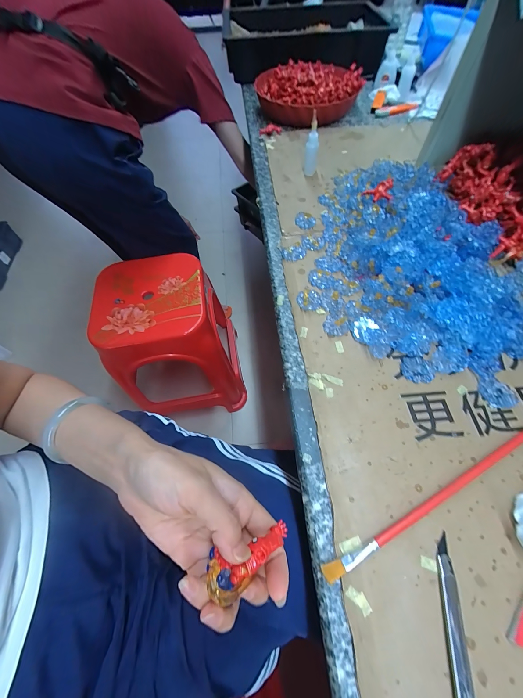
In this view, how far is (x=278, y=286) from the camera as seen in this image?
0.377 meters

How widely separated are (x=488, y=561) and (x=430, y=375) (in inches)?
6.43

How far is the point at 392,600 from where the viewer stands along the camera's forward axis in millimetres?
205

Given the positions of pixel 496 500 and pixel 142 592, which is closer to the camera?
pixel 496 500

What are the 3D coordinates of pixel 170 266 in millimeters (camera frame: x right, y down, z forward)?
(-263, -238, 756)

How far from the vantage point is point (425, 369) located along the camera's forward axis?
29.5 cm

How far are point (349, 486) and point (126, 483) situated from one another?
0.623 ft

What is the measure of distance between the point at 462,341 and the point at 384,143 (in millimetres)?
516

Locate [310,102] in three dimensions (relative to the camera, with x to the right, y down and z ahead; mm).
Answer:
(106, -528, 563)

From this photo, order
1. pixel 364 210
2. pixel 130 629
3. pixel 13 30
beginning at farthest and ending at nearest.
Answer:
1. pixel 13 30
2. pixel 364 210
3. pixel 130 629

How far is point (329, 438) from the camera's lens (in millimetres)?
264

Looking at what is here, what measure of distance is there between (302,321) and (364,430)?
0.147 m

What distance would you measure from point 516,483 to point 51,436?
43.7 cm

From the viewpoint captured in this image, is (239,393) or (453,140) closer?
(453,140)

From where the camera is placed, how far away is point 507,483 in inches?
9.48

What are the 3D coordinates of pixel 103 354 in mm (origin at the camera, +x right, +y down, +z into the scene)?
(-403, 14, 670)

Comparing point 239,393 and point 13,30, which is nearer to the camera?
point 13,30

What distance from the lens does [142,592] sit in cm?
28.6

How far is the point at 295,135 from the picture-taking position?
23.57 inches

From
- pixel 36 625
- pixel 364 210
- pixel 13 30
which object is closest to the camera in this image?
pixel 36 625

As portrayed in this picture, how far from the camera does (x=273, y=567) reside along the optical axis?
0.178 metres

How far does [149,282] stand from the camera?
72.4 cm

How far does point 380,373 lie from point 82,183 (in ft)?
2.304
